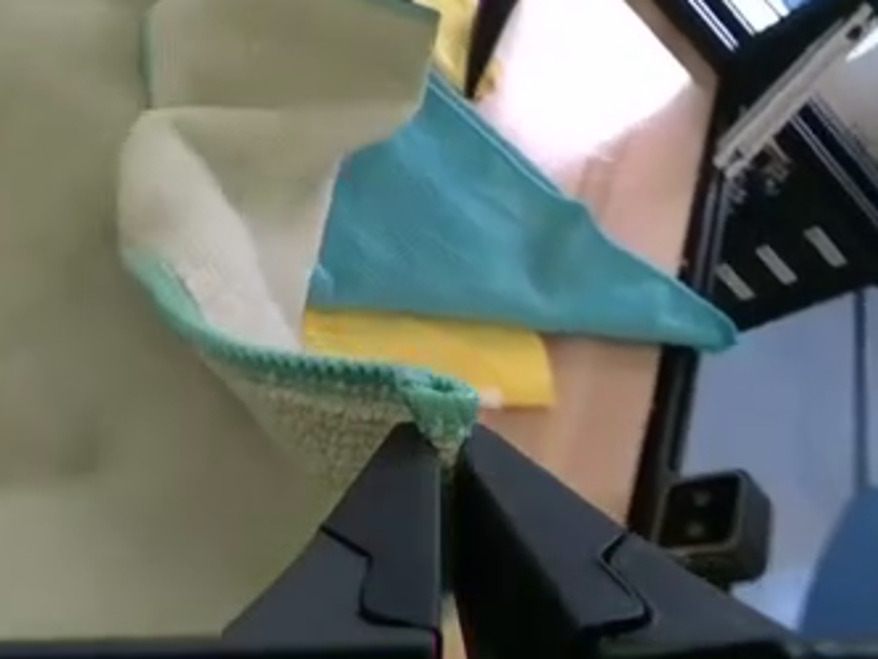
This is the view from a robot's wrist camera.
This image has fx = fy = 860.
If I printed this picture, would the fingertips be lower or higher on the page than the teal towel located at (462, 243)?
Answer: lower
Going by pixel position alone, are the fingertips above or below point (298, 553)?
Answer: above
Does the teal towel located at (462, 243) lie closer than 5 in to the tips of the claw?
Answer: no
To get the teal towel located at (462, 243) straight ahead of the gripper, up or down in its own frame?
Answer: down
